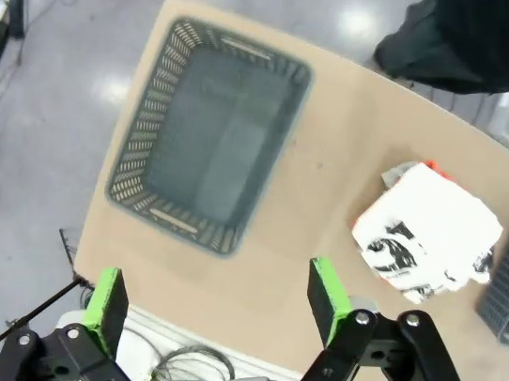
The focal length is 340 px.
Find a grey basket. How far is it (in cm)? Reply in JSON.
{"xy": [220, 104], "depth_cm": 58.4}
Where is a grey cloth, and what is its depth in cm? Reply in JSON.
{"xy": [416, 53], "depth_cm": 76.6}
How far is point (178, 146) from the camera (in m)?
0.604
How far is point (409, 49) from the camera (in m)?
0.797
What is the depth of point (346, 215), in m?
0.563
